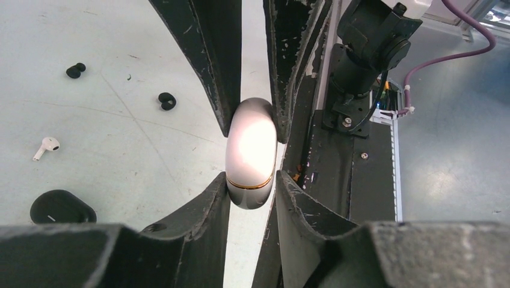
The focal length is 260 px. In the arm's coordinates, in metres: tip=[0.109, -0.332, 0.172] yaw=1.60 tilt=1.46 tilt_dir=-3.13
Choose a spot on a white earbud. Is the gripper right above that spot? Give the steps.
White earbud: pixel (50, 145)
Where the gripper would land: (237, 241)
Error right in the image ≈ -0.231 m
Error up in the image ≈ 0.104 m
Image right, in the arm's axes = (cos(yaw), sin(yaw)) = (cos(1.60), sin(1.60)) = (-0.029, 1.000)
Image up, in the arm's axes = (-sin(yaw), cos(yaw)) = (-1.000, -0.029)
Move = error right × image right + error up × image up = -0.231 × (-0.029, 1.000) + 0.104 × (-1.000, -0.029) = (-0.097, -0.234) m
Target = tip + move = (0.109, -0.332) + (-0.097, -0.234) = (0.012, -0.566) m
Length of the move = √((-0.097)² + (-0.234)²) = 0.253 m
Lined up (within 0.02 m)? 0.253 ≥ 0.02, so no
